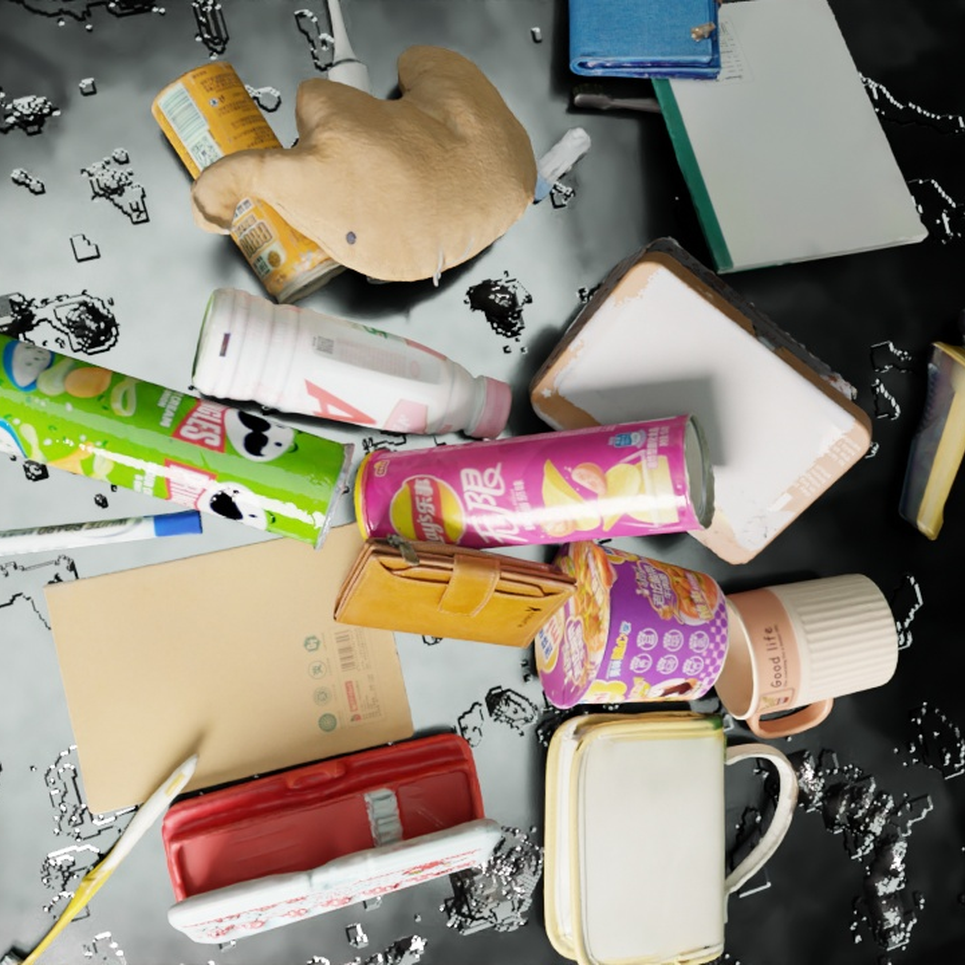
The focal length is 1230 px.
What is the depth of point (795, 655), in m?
0.798
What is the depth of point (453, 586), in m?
0.747
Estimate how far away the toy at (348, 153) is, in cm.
74.9
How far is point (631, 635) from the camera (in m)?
0.750
